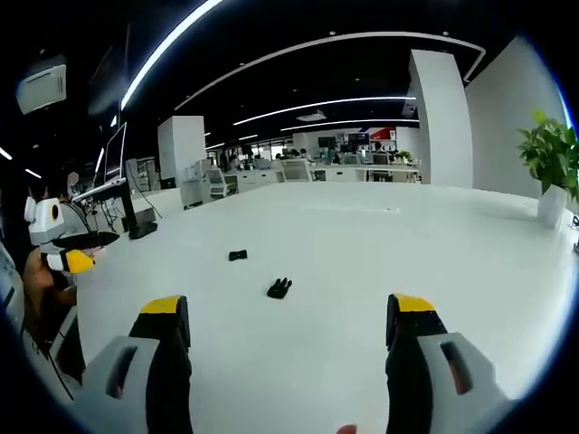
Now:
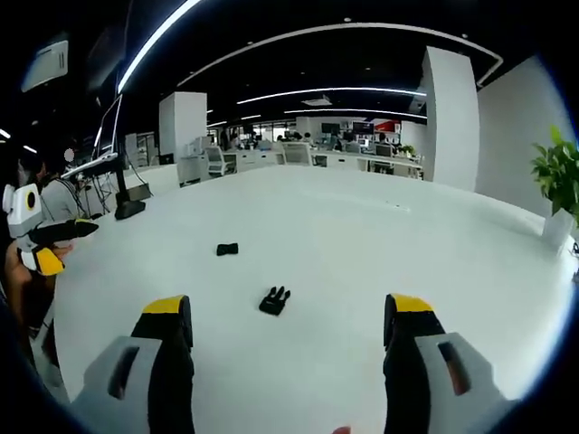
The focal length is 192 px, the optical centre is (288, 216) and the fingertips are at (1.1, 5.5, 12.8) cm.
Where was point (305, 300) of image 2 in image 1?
[308, 303]
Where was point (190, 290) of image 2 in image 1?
[195, 296]
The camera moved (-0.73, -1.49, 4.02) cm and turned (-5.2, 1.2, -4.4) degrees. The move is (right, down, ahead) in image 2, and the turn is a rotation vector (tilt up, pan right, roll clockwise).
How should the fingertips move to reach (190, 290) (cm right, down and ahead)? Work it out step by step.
Same point in image 1: (195, 296)
Lens distortion: too large to triangulate
Depth by eye ~ 17.5 cm
Right of the camera ~ -10.5 cm
Down from the camera ~ 7.9 cm
From the fingertips = (right, down, depth) - fingertips = (-10.5, 7.9, 17.5) - (1.1, 5.5, 12.8) = (-11.6, 2.4, 4.7) cm
Is that point where the fingertips would close? no
